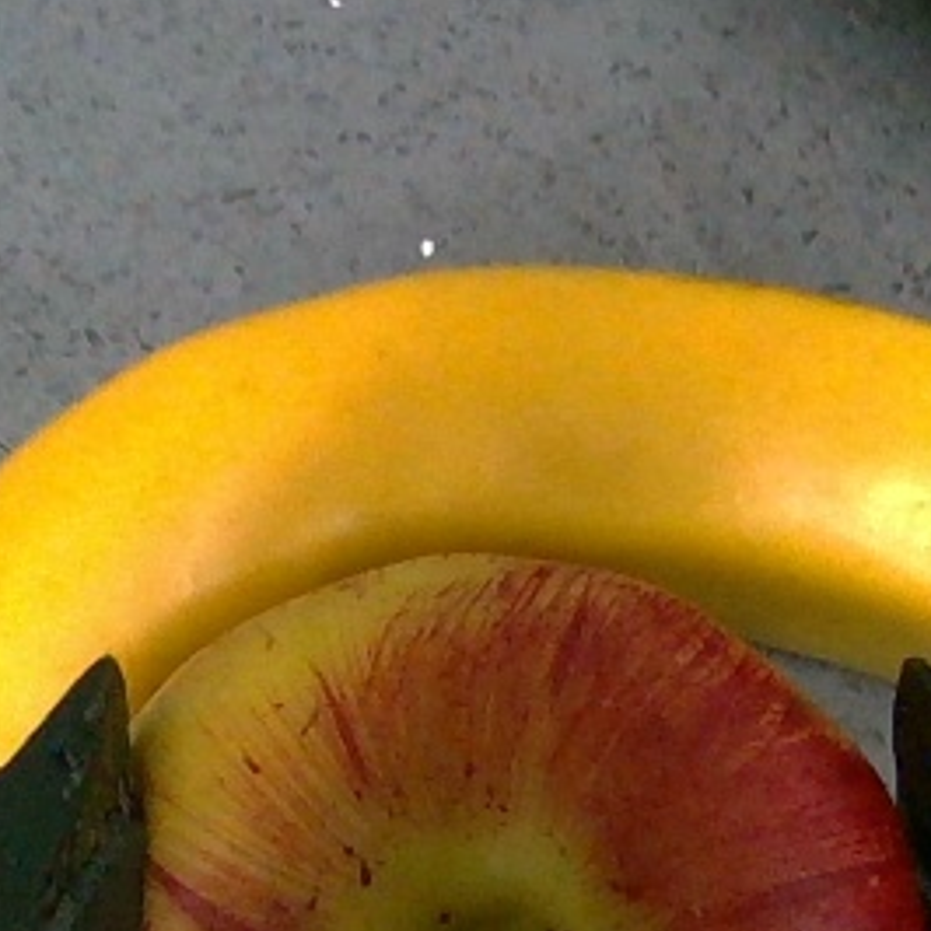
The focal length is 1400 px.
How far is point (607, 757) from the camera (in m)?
0.086
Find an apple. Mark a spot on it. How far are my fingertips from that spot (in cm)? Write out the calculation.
Where the fingertips would meet: pixel (487, 686), depth ≈ 10.2 cm
Apple: pixel (540, 911), depth ≈ 8.4 cm
Forward = object depth − fingertip depth = 8.4 − 10.2 = -1.8 cm
Right of the fingertips ≈ 0.2 cm
Down from the fingertips ≈ 1.0 cm
Total distance = √(forward² + right² + down²) = √((-1.8)² + 0.2² + 1.0²) = 2.1 cm
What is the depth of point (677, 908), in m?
0.081
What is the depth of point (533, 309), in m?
0.154
